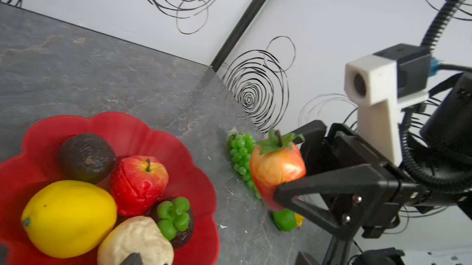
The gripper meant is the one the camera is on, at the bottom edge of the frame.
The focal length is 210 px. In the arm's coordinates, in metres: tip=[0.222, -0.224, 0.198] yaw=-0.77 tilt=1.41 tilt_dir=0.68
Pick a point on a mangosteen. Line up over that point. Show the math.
Mangosteen: at (178, 221)
Spot straight below the gripper: below the image
Gap right in the image ≈ 0.038 m
Gap up in the image ≈ 0.101 m
Image right, in the arm's axes = (cos(yaw), sin(yaw)) = (cos(-0.77), sin(-0.77)) = (0.718, -0.696)
Image up, in the arm's axes = (-sin(yaw), cos(yaw)) = (0.696, 0.718)
Move = gap right · image right + gap up · image up = 0.038 · (0.718, -0.696) + 0.101 · (0.696, 0.718) = (0.098, 0.046) m
Goal = tip + move = (0.222, -0.224) + (0.098, 0.046) = (0.320, -0.178) m
Length of the move = √(0.098² + 0.046²) = 0.108 m
Already lined up (within 0.02 m)? 0.108 ≥ 0.02, so no
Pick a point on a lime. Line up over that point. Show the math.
Lime: at (283, 220)
Spot straight below the gripper: below the image
Gap right in the image ≈ 0.294 m
Gap up in the image ≈ 0.213 m
Image right, in the arm's axes = (cos(yaw), sin(yaw)) = (cos(-0.77), sin(-0.77)) = (0.718, -0.696)
Image up, in the arm's axes = (-sin(yaw), cos(yaw)) = (0.696, 0.718)
Move = gap right · image right + gap up · image up = 0.294 · (0.718, -0.696) + 0.213 · (0.696, 0.718) = (0.359, -0.052) m
Goal = tip + move = (0.222, -0.224) + (0.359, -0.052) = (0.581, -0.276) m
Length of the move = √(0.359² + (-0.052)²) = 0.363 m
Already lined up (within 0.02 m)? 0.363 ≥ 0.02, so no
